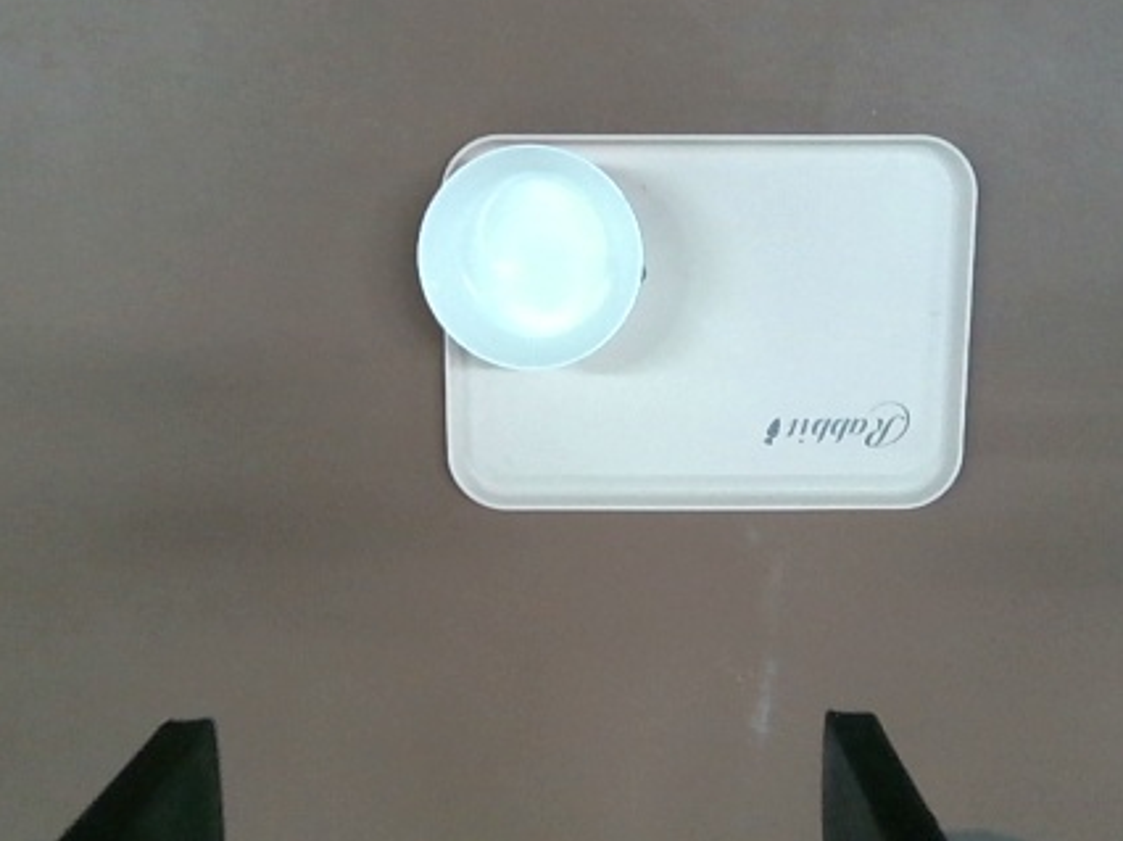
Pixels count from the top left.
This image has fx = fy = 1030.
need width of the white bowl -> I'd put it at 11.8 cm.
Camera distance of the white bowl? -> It's about 57.1 cm away.
